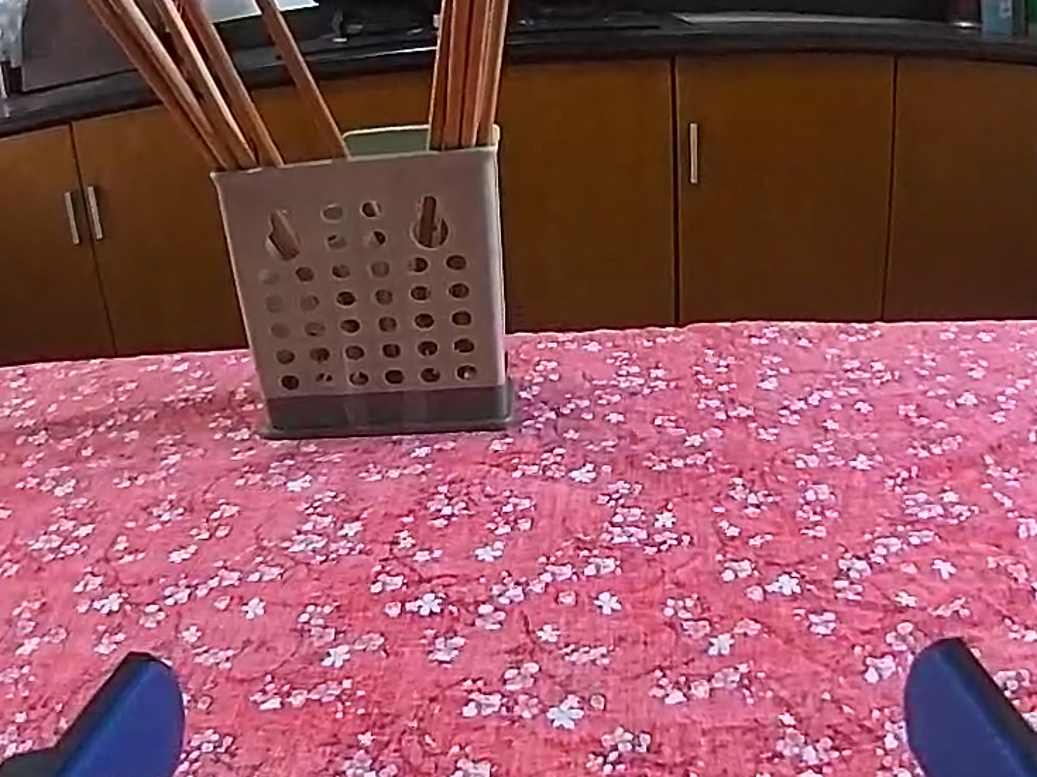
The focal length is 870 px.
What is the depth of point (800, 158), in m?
1.50
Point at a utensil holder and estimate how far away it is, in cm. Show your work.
Pixel: (371, 294)
Opposite edges: (238, 291), (503, 273)
Apparent span = √((503 - 238)² + (291 - 273)²) = 266 px
Real span ≈ 13.0 cm
Distance = focal length · real span / apparent span = 870 · 13.0 / 266 = 42.5 cm
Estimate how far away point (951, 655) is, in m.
0.10
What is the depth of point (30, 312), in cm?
161.4
